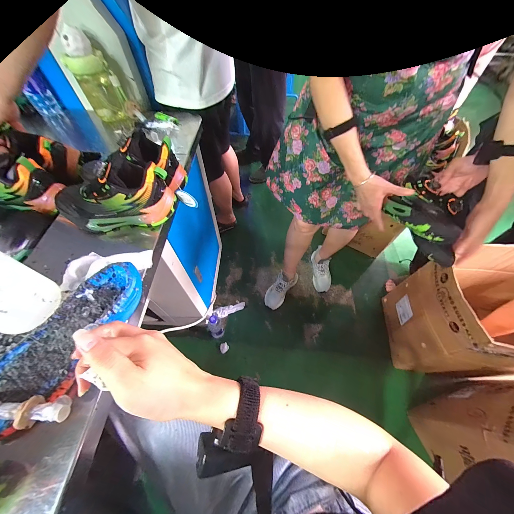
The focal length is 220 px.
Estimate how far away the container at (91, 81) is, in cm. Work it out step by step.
Edges: (64, 24), (130, 124)
Real size: about 33.6 cm
Size in pixels = sqrt((130 - 64)^2 + (124 - 24)^2) = 120 px
Depth = focal length * real size / size in pixels = 220 * 33.6 / 120 = 61.6 cm
